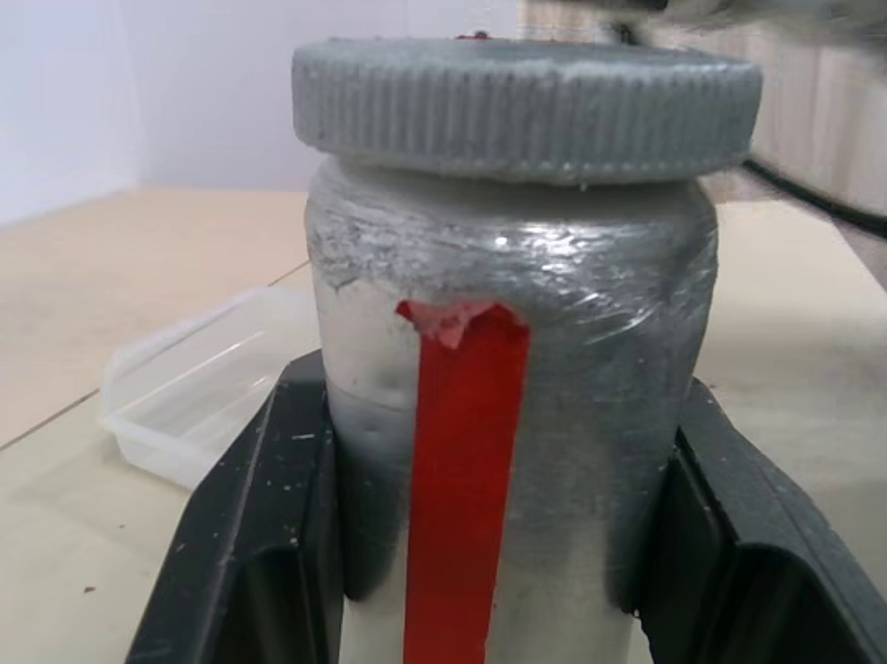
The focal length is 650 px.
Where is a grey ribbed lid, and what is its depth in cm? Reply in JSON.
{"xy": [512, 135], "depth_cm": 5.4}
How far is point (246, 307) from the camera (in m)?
0.337
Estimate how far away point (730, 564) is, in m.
0.060
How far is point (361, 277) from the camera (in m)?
0.062
